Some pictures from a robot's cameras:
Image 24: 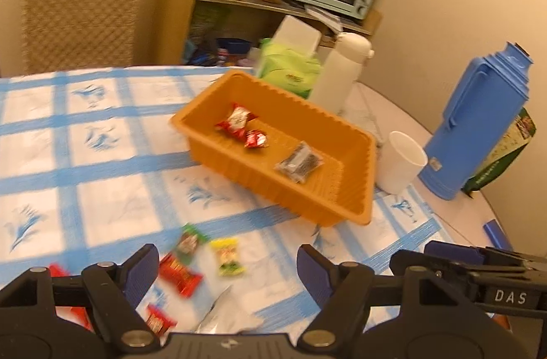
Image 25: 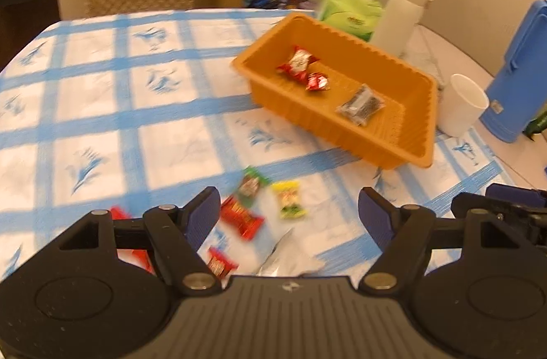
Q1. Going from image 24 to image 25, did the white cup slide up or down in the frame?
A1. up

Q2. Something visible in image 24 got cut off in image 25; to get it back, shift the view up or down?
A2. up

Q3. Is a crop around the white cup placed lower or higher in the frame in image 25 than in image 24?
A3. higher

